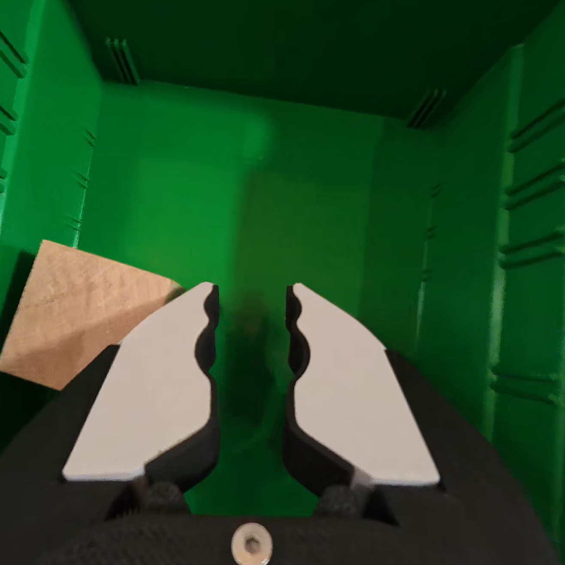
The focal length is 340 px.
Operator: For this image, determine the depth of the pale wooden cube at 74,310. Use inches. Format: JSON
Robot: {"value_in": 4.6}
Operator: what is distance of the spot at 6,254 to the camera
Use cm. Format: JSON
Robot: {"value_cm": 12.7}
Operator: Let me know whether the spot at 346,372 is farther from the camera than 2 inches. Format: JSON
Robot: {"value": true}
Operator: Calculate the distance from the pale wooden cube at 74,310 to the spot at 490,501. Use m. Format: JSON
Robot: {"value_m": 0.128}
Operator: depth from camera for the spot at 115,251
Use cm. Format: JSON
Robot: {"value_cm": 17.4}
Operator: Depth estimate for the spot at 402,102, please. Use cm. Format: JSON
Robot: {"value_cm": 19.2}
